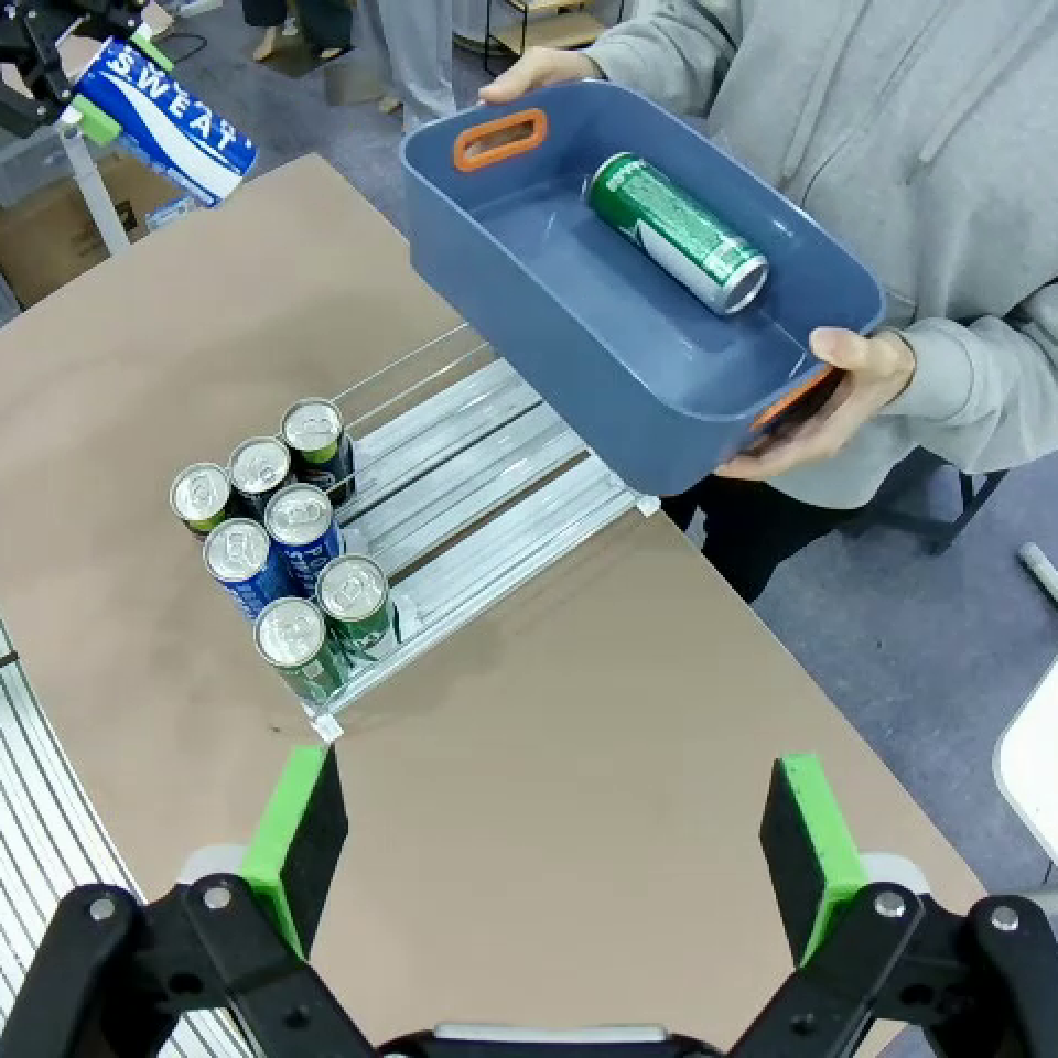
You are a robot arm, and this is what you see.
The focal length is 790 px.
(1) Tearing strips off a print of this image starting at its bottom, which of the green can at x=289, y=629 or the blue can at x=173, y=131 is torn away first?
Solution: The green can
(2) Suppose the picture is shown in a mirror. Does the blue can at x=173, y=131 then appear on the right?
Solution: Yes
(3) In a top-to-bottom list of what's in the photo, would the blue can at x=173, y=131 be placed after the green can at x=289, y=629?
Solution: No
(4) Would someone who claims the blue can at x=173, y=131 lies right of the image centre be mistaken?
Solution: Yes
